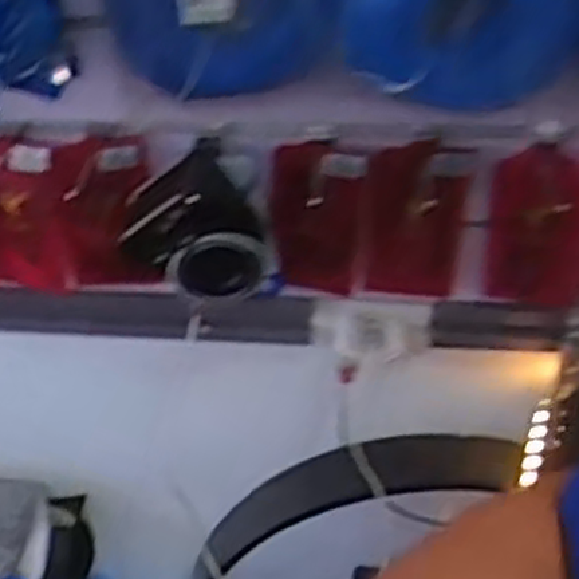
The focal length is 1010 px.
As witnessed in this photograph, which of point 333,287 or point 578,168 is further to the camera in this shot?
point 333,287

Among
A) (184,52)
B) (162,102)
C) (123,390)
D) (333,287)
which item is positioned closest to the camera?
(184,52)

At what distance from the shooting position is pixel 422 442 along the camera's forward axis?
108.6cm

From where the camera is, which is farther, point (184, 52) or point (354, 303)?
point (354, 303)

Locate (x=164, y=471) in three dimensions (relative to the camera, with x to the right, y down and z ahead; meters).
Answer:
(-0.154, 0.224, 1.231)

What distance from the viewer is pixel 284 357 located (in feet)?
3.46

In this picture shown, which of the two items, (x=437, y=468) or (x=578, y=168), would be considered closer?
(x=578, y=168)

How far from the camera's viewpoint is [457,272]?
95.4cm

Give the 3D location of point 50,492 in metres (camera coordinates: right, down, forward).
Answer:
(-0.308, 0.262, 1.279)

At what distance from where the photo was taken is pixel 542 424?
3.428 feet

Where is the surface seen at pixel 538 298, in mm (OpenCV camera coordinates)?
(233, 8, 961)

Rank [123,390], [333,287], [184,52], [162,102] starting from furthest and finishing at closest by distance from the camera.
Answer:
1. [123,390]
2. [333,287]
3. [162,102]
4. [184,52]

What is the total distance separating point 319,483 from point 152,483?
0.27m

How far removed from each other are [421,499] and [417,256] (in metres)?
0.25

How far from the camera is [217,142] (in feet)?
2.92

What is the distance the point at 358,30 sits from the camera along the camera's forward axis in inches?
29.26

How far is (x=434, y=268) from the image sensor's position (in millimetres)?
954

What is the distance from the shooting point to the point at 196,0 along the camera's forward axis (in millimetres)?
736

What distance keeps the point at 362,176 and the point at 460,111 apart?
0.338ft

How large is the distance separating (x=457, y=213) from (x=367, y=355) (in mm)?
191

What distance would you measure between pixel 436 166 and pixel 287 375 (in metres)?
0.31

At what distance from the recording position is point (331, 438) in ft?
3.75

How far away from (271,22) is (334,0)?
0.203ft
